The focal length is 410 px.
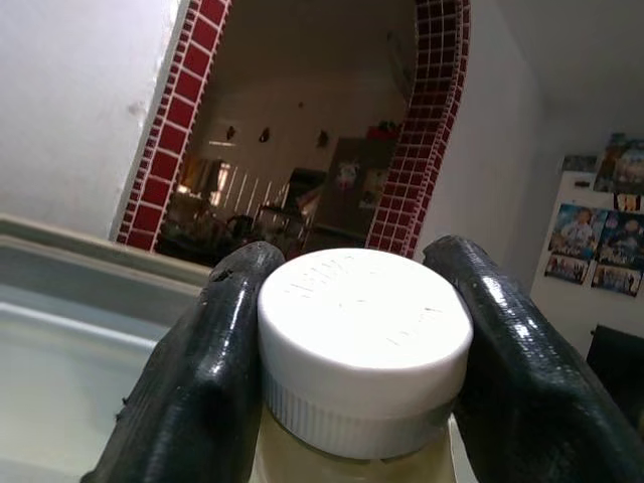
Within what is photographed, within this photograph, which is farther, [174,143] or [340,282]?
[174,143]

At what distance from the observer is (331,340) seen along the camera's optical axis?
0.06m

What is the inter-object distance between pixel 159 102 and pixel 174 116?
3.6 cm

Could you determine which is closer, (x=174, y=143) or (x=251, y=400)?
(x=251, y=400)

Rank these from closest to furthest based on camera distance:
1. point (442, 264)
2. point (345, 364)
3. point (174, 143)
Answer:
point (345, 364)
point (442, 264)
point (174, 143)

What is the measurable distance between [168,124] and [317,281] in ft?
2.68

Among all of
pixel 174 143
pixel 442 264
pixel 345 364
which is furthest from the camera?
pixel 174 143

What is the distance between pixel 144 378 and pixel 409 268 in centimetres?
5.1

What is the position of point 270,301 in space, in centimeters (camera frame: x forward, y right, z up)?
(6.9, -0.9, -1.1)

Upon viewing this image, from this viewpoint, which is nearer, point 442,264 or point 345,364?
point 345,364

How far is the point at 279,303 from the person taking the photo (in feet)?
0.23

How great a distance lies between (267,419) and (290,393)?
1.1 centimetres

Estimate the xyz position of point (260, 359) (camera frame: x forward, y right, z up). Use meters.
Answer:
(0.068, -0.010, -0.021)

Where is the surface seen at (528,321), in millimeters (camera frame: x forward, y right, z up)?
(63, 32, -13)

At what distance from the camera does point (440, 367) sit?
6.0 centimetres

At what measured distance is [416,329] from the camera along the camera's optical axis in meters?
0.07

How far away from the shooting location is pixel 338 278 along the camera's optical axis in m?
0.08

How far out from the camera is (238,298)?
0.07m

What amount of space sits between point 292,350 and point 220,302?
0.058 ft

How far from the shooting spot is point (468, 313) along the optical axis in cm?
6.9

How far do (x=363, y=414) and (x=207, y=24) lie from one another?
913 millimetres

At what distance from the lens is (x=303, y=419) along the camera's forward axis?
6.4 cm

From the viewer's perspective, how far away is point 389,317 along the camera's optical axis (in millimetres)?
67
